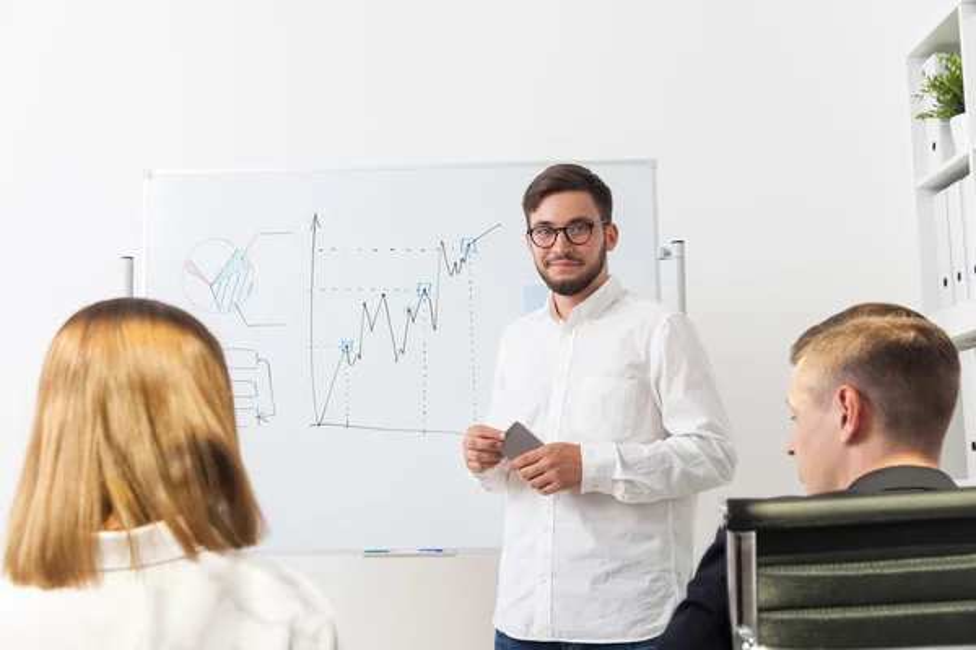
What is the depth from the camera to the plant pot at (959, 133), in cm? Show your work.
Edges: (957, 115), (963, 153)
Physical span across the line of sight ≈ 10.1 cm
Span in pixels = √((963 - 957)² + (153 - 115)²) = 38 px
Focal length ≈ 1150 px
Distance from the camera = focal length · physical span / span in pixels = 1150 · 10.1 / 38 = 305.7 cm
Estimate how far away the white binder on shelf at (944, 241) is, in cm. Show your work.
Edges: (941, 190), (944, 307)
Physical span across the line of sight ≈ 32.2 cm
Span in pixels = √((944 - 941)² + (307 - 190)²) = 117 px
Distance from the camera = focal length · physical span / span in pixels = 1150 · 32.2 / 117 = 316.5 cm
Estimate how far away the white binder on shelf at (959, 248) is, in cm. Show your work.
Edges: (955, 181), (959, 302)
Physical span across the line of sight ≈ 32.4 cm
Span in pixels = √((959 - 955)² + (302 - 181)²) = 121 px
Distance from the camera = focal length · physical span / span in pixels = 1150 · 32.4 / 121 = 307.9 cm
